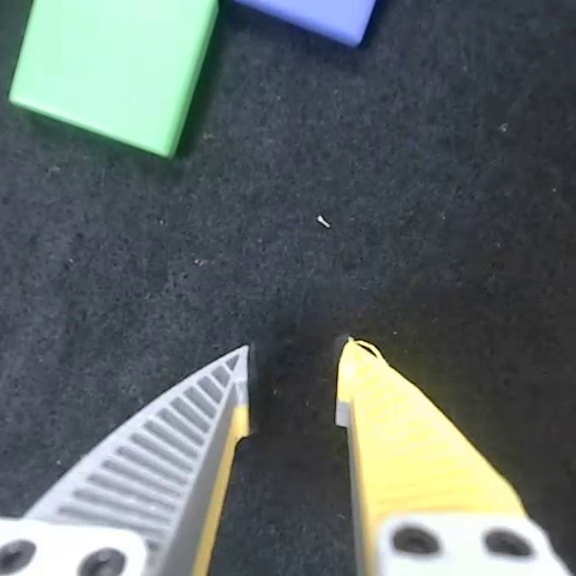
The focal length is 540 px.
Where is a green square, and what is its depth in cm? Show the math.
Position in the image: (114, 65)
Endpoints: (26, 28), (197, 80)
Size in the image = √((197 - 26)² + (80 - 28)²) = 179 px
Actual size ≈ 3.7 cm
Distance from the camera = focal length · actual size / size in the image = 540 · 3.7 / 179 = 11.2 cm
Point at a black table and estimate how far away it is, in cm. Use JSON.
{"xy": [485, 180], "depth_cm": 13.4}
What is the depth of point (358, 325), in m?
0.136
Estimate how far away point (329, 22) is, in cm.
12.3
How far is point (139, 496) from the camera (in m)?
0.085
